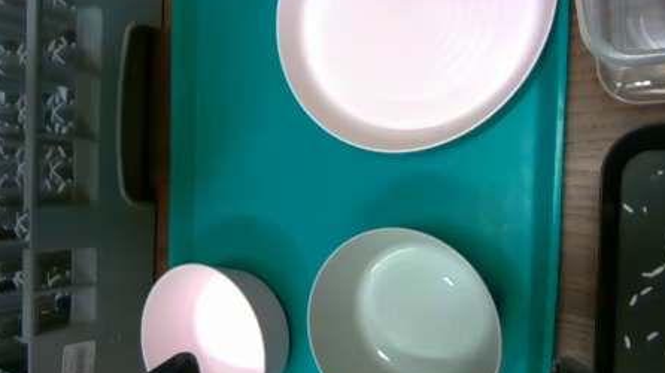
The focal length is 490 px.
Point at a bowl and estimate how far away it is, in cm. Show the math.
Location: (403, 315)
Opposite edges: (309, 331), (500, 331)
Apparent size = 500 - 309 = 191 px
Real size: about 11.9 cm
Depth = focal length * real size / apparent size = 490 * 11.9 / 191 = 30.5 cm
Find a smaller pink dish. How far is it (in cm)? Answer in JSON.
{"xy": [215, 318], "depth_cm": 38.7}
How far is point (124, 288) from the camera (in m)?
0.412
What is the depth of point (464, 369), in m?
0.302
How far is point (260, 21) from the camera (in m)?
0.374
